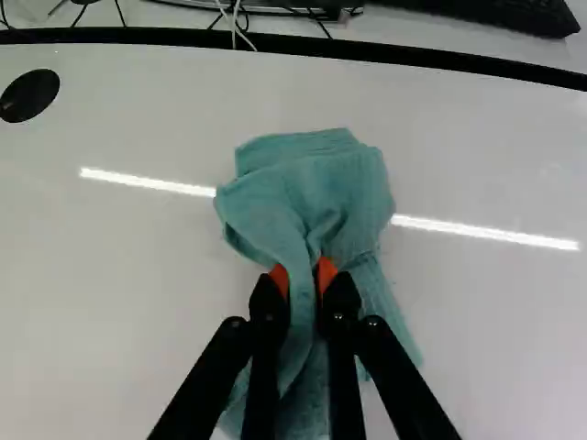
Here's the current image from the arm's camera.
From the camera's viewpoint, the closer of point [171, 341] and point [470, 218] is point [171, 341].
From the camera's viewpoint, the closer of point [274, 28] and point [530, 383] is point [530, 383].
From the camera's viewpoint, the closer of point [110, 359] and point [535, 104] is point [110, 359].
